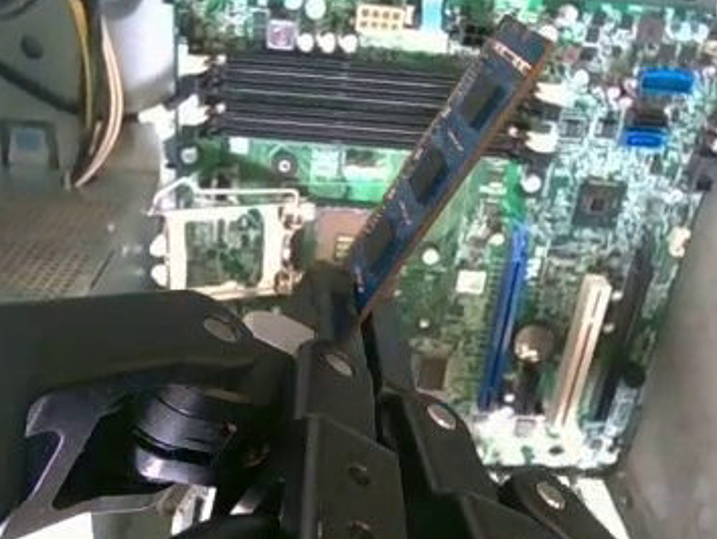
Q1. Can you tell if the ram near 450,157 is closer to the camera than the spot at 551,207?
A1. yes

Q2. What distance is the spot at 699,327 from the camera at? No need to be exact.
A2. I'd say 38 centimeters.

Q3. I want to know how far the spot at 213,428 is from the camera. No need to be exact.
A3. The spot at 213,428 sits about 11 centimeters away.

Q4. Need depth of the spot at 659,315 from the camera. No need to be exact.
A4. Around 41 centimeters.

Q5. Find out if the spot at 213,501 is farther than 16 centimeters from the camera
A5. no

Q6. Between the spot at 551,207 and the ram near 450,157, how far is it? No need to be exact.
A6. Roughly 25 centimeters.

